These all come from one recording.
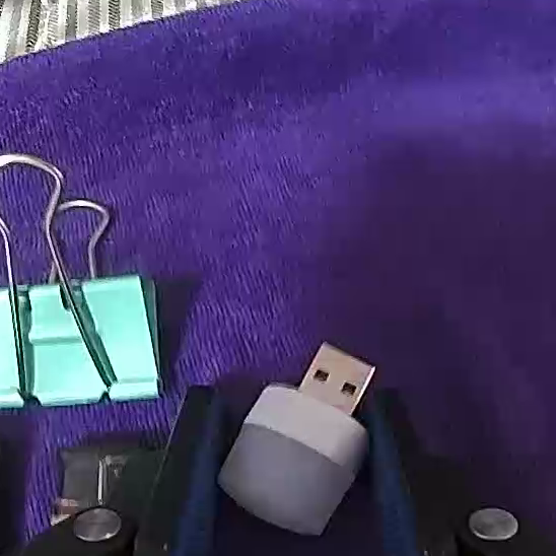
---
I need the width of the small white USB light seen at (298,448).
2.2 cm.
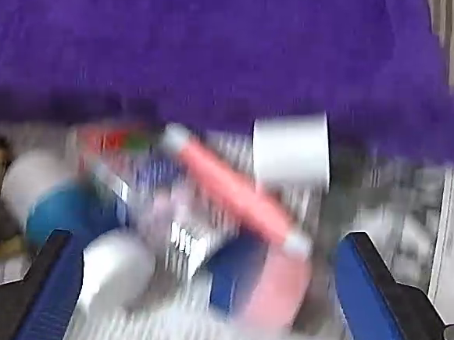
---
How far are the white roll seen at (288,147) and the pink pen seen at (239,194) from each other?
3.0 cm.
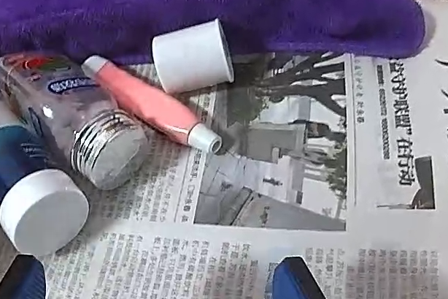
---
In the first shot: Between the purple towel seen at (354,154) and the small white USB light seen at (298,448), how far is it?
8.4 cm.
